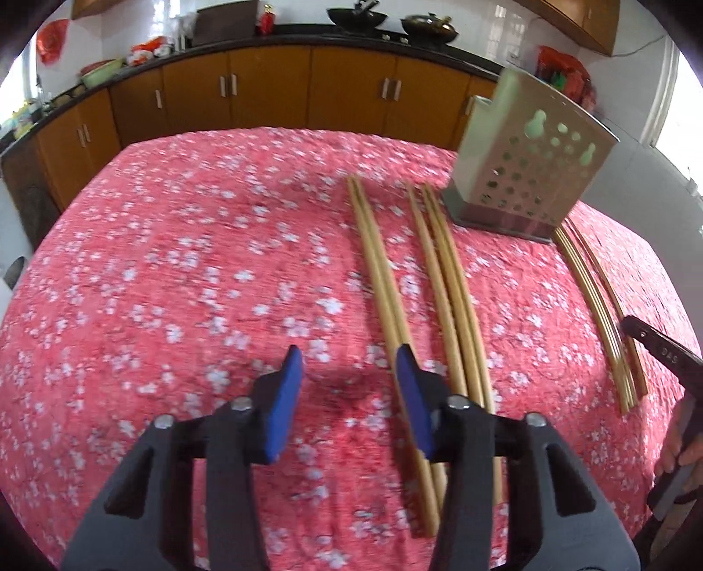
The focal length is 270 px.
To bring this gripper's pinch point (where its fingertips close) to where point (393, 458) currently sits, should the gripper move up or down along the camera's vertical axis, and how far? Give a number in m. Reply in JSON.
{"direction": "down", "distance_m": 0.045}

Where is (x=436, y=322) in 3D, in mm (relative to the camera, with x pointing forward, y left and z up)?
(155, -52, -21)

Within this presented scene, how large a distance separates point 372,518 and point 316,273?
0.139 metres

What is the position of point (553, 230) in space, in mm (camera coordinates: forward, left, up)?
(220, -213, 59)

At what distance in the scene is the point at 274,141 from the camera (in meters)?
0.275

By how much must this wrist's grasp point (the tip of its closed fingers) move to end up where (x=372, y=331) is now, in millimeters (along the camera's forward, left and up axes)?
(16, -12, 10)

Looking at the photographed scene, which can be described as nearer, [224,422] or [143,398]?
[224,422]

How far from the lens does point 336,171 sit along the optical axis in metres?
0.245

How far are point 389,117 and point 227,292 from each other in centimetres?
132.5

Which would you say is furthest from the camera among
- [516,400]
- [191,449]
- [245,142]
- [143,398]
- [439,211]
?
[245,142]

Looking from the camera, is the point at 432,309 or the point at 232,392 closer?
the point at 232,392

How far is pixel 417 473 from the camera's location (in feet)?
0.333

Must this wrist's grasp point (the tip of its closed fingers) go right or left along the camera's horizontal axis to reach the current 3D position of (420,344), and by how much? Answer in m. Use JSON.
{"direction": "right", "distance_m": 0.039}

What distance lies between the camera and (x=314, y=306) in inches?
5.93

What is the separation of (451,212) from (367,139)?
6.20 inches

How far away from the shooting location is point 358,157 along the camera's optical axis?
26.8 centimetres

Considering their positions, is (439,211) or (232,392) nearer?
(232,392)

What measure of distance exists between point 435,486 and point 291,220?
191 millimetres

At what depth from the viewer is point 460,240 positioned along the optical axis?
20.8 centimetres

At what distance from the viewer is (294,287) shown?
15.7 cm

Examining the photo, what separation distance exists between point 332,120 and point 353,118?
0.332 feet

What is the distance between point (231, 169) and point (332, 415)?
23.7 cm

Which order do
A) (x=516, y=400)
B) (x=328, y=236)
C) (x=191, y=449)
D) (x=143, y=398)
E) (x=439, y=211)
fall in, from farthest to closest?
(x=439, y=211) > (x=328, y=236) > (x=516, y=400) > (x=143, y=398) > (x=191, y=449)

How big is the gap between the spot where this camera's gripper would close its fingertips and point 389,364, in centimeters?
2.2

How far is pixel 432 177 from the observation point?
0.868ft

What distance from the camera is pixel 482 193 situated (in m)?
0.194

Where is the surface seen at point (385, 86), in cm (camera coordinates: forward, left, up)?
(99.9, -16.1, 93.3)
